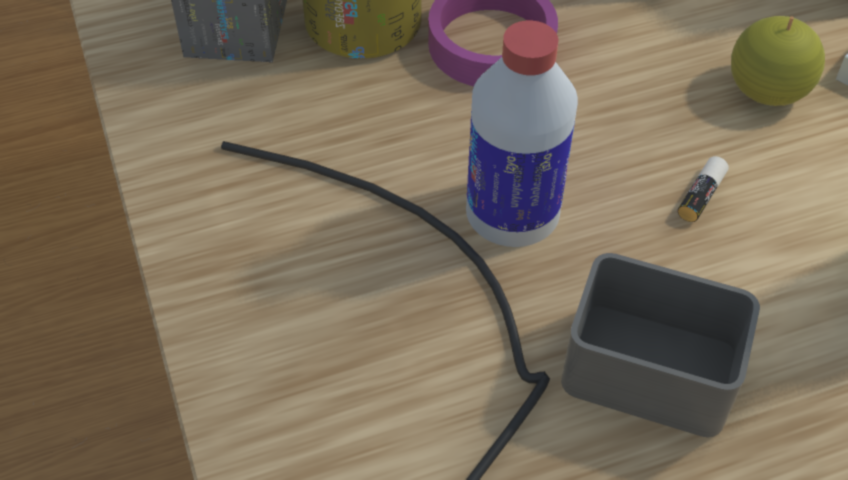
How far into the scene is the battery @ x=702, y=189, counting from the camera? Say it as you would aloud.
twenty-eight inches

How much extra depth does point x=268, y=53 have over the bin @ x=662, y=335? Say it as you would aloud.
five inches

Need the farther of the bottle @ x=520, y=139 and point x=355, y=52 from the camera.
point x=355, y=52

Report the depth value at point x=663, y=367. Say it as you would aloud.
twenty-four inches

